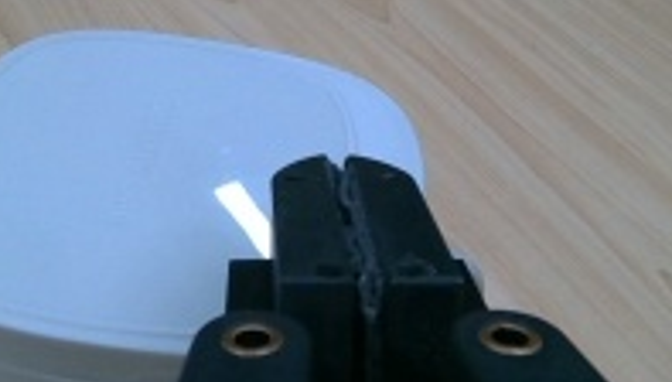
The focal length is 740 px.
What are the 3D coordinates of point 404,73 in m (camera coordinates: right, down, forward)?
(0.030, -0.054, 0.344)

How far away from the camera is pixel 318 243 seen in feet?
0.282

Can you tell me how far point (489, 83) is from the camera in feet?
1.138

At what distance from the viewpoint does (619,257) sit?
284mm

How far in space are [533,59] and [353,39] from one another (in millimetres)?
88

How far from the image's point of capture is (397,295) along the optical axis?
0.254 feet

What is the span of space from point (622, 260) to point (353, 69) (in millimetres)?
140

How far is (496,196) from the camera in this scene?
0.977 feet

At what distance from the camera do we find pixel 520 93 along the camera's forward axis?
1.130 feet

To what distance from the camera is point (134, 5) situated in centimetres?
35.3

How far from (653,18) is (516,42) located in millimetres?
88

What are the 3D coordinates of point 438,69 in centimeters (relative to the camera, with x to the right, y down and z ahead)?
(4.7, -5.7, 35.0)

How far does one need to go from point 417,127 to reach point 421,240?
237 mm

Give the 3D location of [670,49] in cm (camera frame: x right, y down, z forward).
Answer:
(16.8, -7.2, 38.7)

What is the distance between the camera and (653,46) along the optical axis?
0.387 meters

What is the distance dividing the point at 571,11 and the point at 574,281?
0.183 metres

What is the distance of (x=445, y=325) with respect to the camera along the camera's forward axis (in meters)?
0.078

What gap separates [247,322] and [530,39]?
335 millimetres
